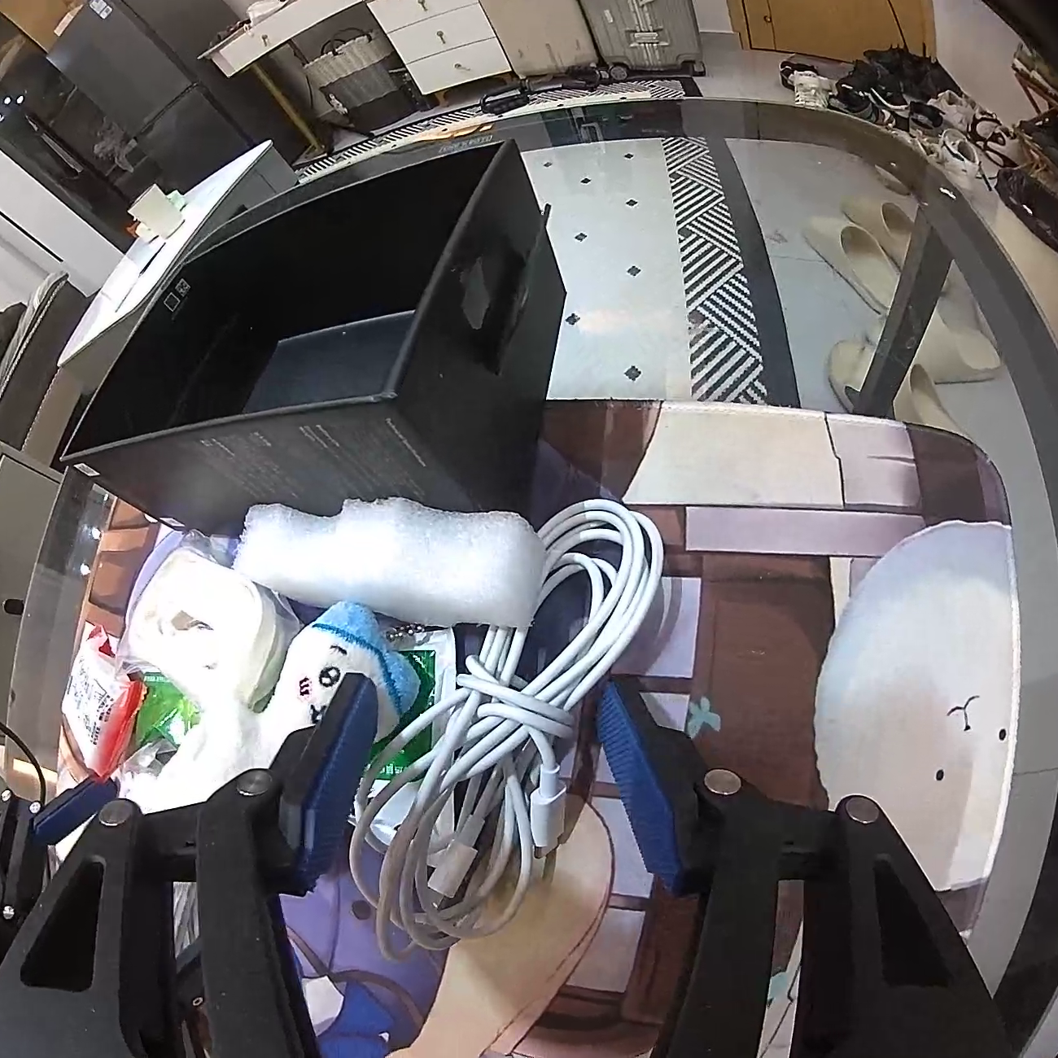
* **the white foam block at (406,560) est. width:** 30 millimetres
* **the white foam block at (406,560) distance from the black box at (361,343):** 141 millimetres
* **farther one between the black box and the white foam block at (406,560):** the black box
